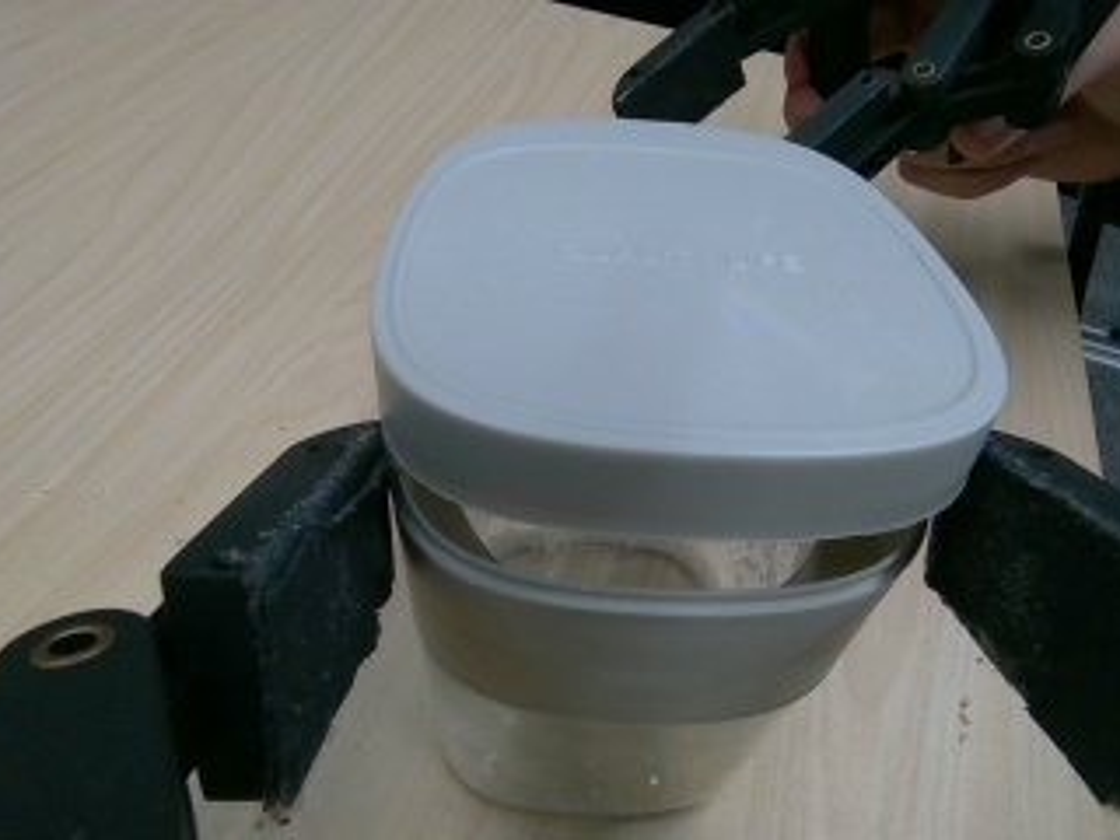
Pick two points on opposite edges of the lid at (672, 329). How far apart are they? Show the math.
Real size ≈ 6.4 cm
Endpoints: (372, 316), (994, 343)
Size in pixels = sqrt((994 - 372)^2 + (343 - 316)^2) = 623 px
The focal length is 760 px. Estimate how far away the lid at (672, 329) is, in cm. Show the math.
Depth = focal length * real size / size in pixels = 760 * 6.4 / 623 = 7.8 cm
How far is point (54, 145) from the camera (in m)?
0.308
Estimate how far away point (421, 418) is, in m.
0.069
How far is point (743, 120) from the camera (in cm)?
36.6
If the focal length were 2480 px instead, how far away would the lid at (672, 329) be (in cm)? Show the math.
Depth = focal length * real size / size in pixels = 2480 * 6.4 / 623 = 25.5 cm
